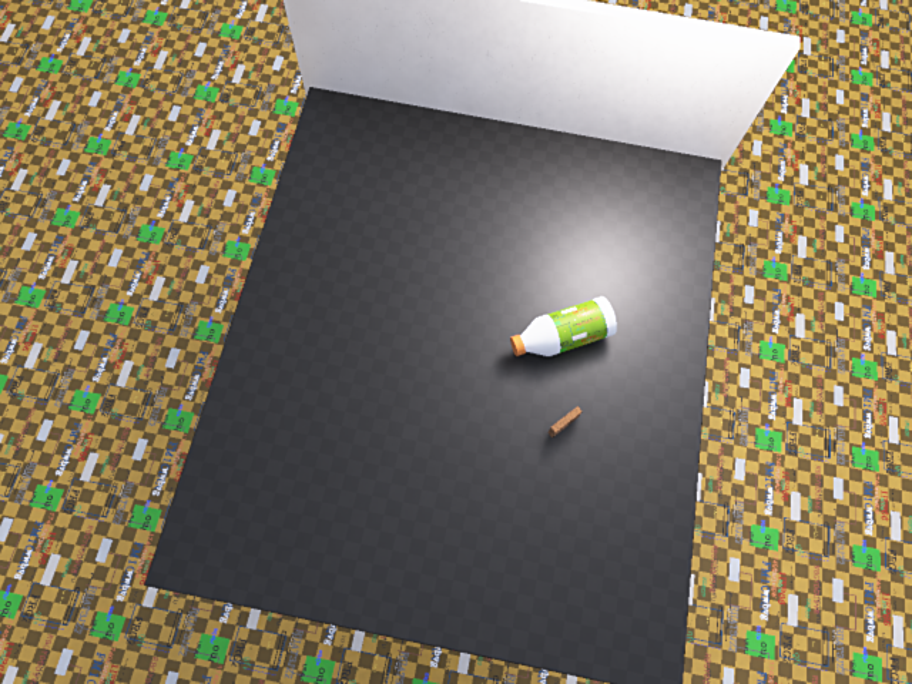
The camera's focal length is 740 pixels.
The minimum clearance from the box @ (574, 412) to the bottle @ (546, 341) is 89 millimeters.
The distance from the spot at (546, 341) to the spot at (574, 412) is 114 millimeters.
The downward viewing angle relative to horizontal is 69 deg.
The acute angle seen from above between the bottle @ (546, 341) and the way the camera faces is 66 deg.
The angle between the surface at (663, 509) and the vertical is 90 deg.
